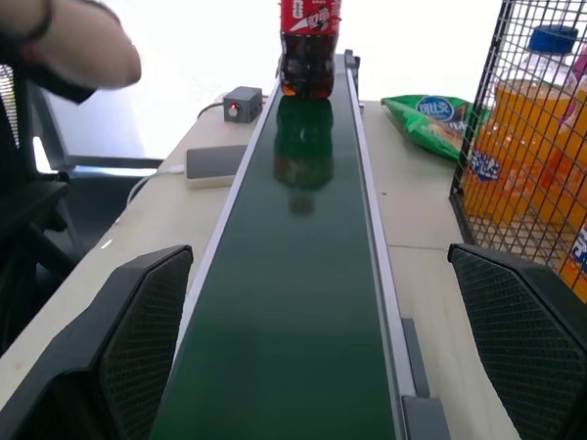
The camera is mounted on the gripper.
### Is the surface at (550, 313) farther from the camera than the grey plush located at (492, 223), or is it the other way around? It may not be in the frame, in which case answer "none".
none

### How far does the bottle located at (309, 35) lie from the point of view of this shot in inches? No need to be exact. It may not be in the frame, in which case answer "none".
The distance between the camera and the bottle located at (309, 35) comes out to 15 inches.

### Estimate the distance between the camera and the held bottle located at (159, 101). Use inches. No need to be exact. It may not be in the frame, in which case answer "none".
none

